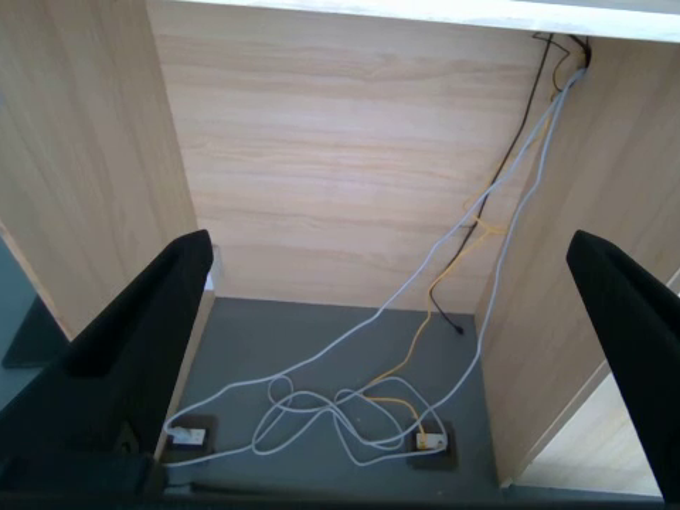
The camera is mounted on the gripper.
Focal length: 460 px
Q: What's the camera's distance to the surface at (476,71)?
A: The camera sees the surface at (476,71) at a depth of 84.1 cm.
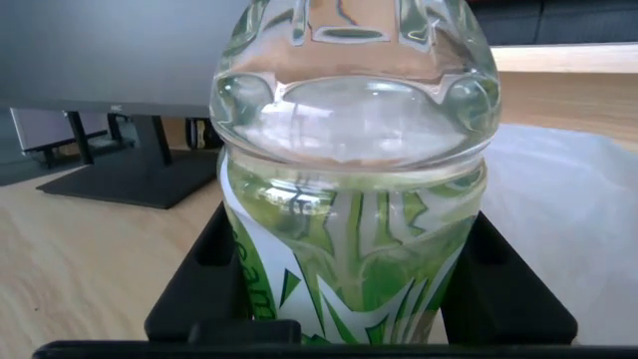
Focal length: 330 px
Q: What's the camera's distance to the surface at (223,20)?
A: The camera sees the surface at (223,20) at a depth of 38.1 cm.
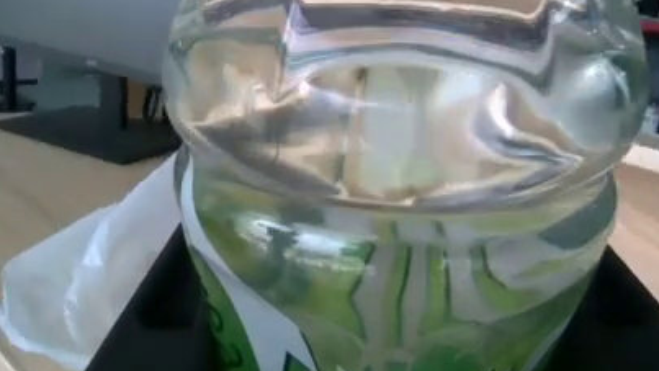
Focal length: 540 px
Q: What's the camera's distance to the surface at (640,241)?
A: The camera sees the surface at (640,241) at a depth of 54.3 cm.
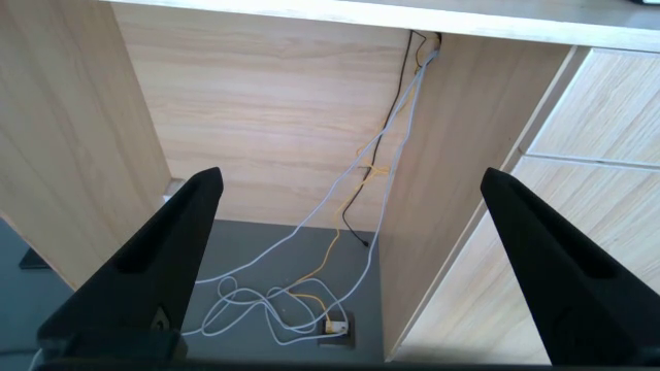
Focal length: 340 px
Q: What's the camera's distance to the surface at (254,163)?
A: The camera sees the surface at (254,163) at a depth of 106.9 cm.
